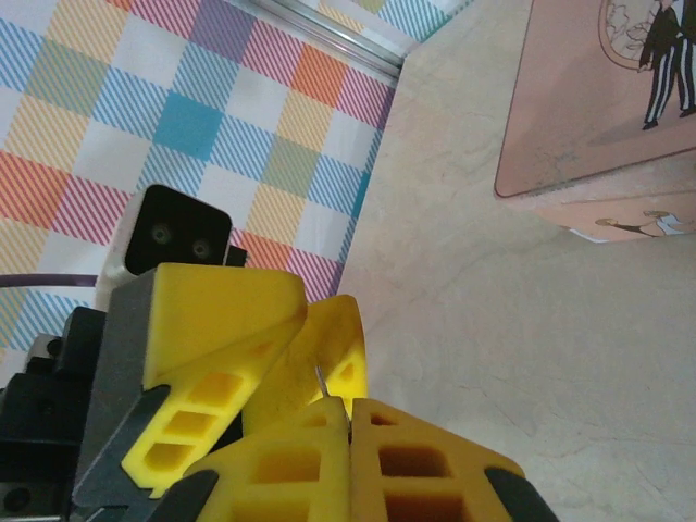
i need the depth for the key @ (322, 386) 11.1 cm.
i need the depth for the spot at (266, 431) 7.6 cm.
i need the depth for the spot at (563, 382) 28.1 cm.
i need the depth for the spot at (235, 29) 70.8 cm.
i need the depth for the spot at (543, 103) 25.3 cm.
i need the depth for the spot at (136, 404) 9.0 cm.
